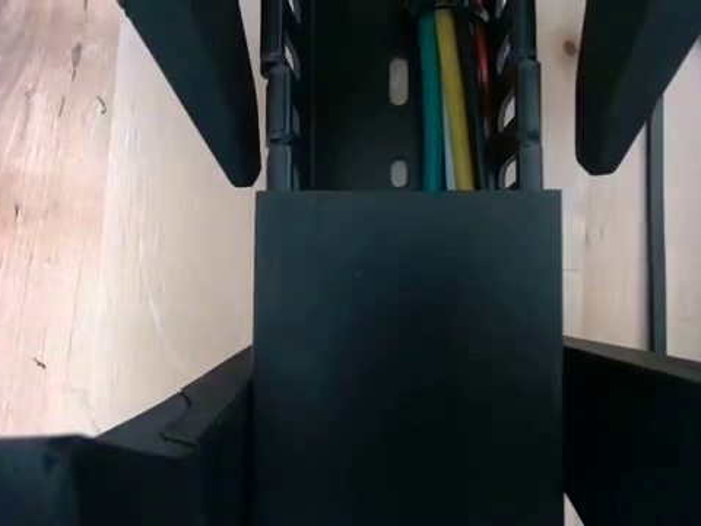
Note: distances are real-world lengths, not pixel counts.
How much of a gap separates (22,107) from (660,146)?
0.175m

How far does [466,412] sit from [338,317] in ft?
0.075

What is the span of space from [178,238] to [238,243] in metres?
0.017

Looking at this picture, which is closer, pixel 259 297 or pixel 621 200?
pixel 259 297

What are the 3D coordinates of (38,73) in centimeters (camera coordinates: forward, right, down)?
(13.8, -9.1, -5.5)

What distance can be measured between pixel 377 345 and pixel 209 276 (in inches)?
2.81

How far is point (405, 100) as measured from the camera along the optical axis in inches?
4.40

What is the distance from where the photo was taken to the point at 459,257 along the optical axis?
0.069 m

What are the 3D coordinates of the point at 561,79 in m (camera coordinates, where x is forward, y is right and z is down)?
(0.122, 0.054, -0.047)

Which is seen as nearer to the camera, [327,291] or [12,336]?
[327,291]

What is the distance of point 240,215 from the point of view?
0.127 meters

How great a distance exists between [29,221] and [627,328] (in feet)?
0.531

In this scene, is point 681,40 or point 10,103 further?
point 10,103

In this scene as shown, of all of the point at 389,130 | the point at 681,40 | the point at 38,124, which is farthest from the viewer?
the point at 38,124

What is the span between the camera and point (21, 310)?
130mm

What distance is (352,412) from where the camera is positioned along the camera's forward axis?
0.068 metres

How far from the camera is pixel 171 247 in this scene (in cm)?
12.8

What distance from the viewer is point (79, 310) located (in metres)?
0.128

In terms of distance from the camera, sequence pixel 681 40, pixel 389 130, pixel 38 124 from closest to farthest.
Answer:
pixel 681 40 → pixel 389 130 → pixel 38 124

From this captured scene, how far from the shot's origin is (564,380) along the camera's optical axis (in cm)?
7.7

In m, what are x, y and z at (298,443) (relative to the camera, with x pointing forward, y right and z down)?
(0.068, -0.007, 0.026)

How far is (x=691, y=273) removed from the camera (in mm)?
113
